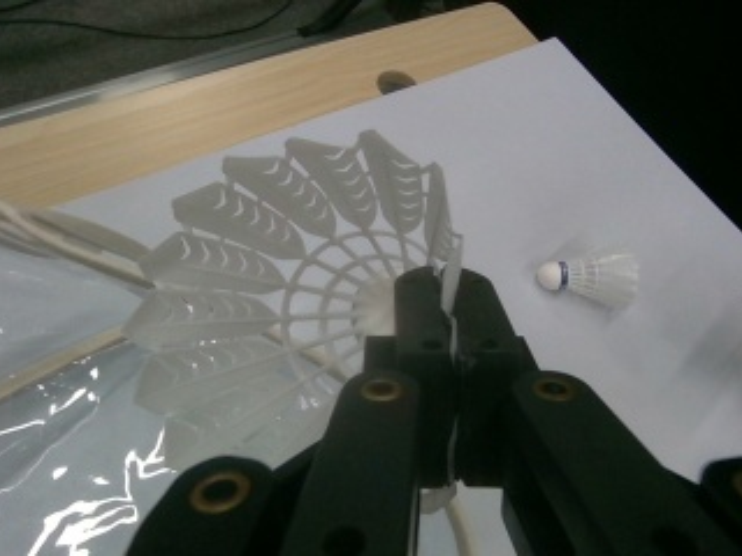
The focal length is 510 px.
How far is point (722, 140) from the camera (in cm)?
69.6
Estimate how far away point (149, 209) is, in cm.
38.7
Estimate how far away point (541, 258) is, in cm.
48.3
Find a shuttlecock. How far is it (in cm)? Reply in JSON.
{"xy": [599, 274], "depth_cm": 44.4}
